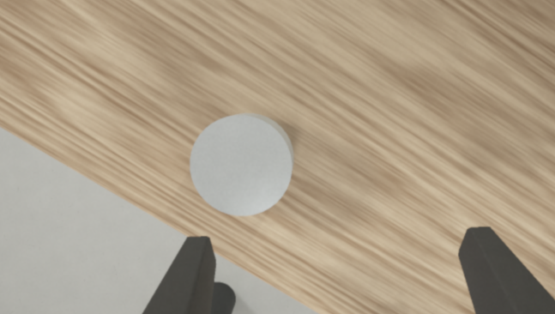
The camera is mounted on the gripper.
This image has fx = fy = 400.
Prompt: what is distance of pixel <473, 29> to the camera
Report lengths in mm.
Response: 128 mm

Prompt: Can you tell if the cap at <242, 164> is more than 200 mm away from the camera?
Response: No

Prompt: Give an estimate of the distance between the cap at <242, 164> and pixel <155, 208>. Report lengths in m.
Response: 0.042 m

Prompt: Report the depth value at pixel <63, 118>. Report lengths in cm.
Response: 14.3 cm

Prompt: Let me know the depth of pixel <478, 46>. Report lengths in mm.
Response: 129 mm

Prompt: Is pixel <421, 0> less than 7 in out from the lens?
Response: Yes

